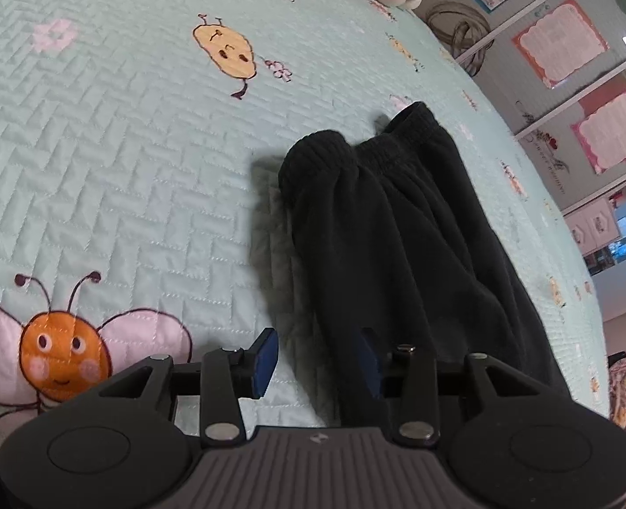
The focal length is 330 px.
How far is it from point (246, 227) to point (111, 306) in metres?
0.10

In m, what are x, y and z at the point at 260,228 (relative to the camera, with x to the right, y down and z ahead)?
(-0.036, -0.018, 0.228)

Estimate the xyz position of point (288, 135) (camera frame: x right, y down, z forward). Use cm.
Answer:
(-2.2, -10.9, 28.7)

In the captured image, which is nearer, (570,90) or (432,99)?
(432,99)

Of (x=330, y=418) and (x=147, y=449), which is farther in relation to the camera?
(x=330, y=418)

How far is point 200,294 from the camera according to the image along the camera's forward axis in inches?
7.13

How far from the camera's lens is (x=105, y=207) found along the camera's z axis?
0.536 ft

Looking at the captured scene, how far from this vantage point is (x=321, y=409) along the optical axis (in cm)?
19.5

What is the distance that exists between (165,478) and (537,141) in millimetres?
2472

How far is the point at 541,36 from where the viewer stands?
4.533 ft

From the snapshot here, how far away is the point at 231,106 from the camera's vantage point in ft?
0.85

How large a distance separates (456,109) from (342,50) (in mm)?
404

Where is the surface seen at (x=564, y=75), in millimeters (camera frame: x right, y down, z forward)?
(1632, -1169, 1431)

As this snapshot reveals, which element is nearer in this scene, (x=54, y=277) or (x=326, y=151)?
(x=54, y=277)

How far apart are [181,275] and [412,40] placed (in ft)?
3.24

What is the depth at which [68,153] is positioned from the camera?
15.7 cm

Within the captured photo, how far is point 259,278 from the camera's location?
210 mm

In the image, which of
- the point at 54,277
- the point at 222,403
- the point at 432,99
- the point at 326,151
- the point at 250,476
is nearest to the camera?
the point at 250,476

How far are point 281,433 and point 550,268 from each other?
2.976ft

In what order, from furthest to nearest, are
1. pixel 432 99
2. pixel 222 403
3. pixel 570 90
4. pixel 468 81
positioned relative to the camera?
pixel 570 90
pixel 468 81
pixel 432 99
pixel 222 403

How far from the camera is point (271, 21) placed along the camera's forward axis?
1.204 ft

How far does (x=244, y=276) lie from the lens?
204 mm

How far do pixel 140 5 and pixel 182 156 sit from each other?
8.63 inches
